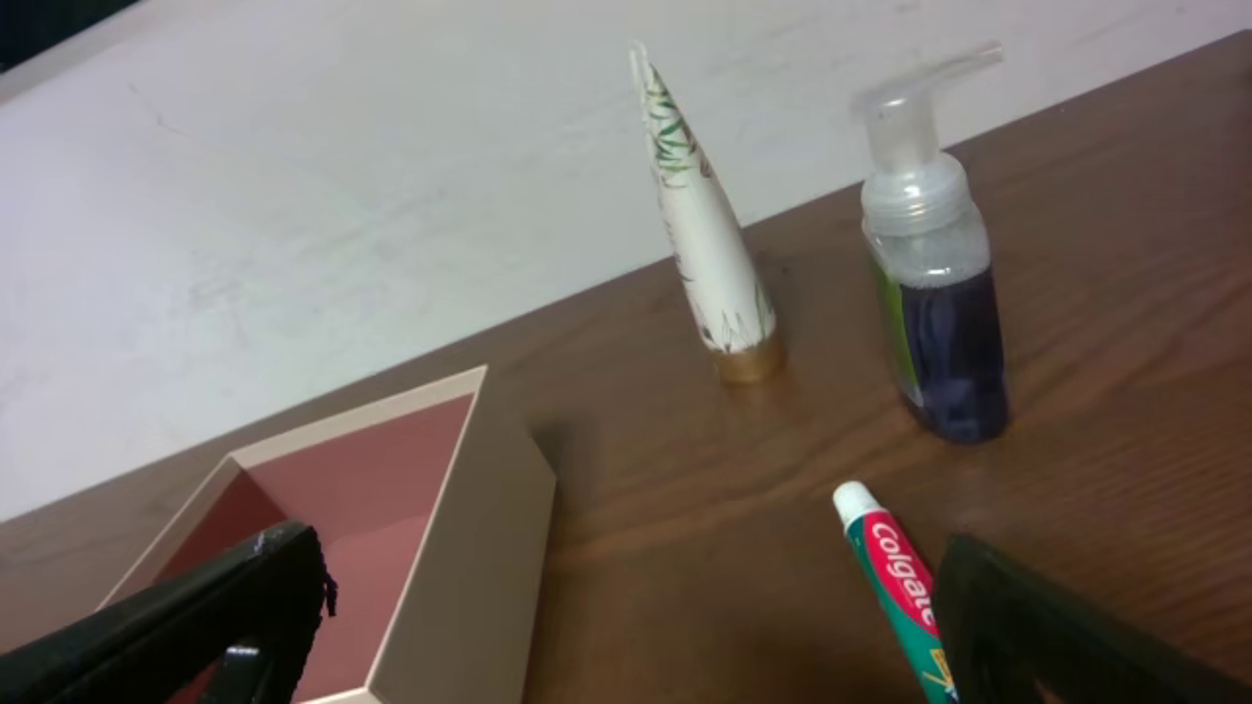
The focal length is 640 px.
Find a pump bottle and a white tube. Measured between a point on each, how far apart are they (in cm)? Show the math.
Pump bottle: at (939, 294), depth ≈ 25.9 cm
White tube: at (699, 233), depth ≈ 35.5 cm
Gap in the image plane ≈ 9.6 cm
Depth gap = 35.5 - 25.9 = 9.6 cm
Distance = √(gap in the image plane² + depth gap²) = √(9.6² + 9.6²) = 13.6 cm
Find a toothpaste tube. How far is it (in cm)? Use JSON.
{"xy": [900, 583], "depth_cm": 23.6}
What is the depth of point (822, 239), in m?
0.53
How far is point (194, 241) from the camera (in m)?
0.59
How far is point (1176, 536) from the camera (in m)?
0.23
